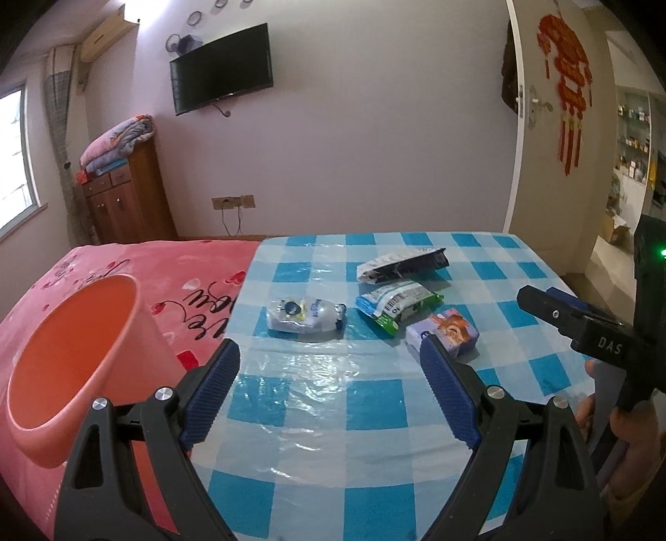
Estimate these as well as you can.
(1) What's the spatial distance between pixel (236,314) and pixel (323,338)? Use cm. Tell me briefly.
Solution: Roughly 12.6 centimetres.
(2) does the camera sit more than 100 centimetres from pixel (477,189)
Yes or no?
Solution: yes
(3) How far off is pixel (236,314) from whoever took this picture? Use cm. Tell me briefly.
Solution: Roughly 32.7 centimetres from the viewpoint.
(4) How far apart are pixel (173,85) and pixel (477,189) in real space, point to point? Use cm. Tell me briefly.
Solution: About 206.2 centimetres, straight-line.
